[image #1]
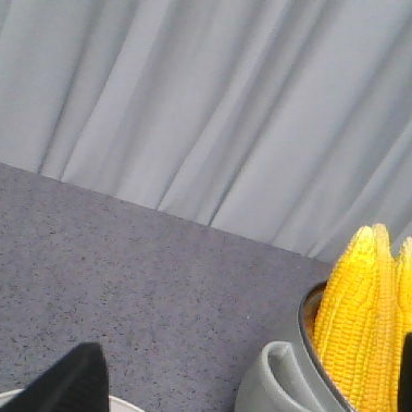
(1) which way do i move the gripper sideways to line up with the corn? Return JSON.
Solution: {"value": "right"}
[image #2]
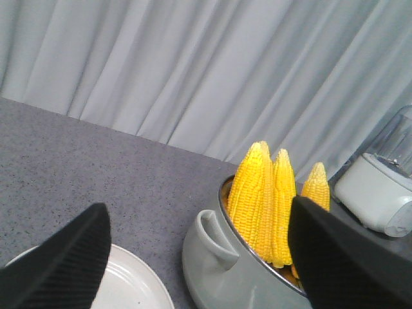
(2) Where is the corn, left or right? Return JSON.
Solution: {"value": "right"}
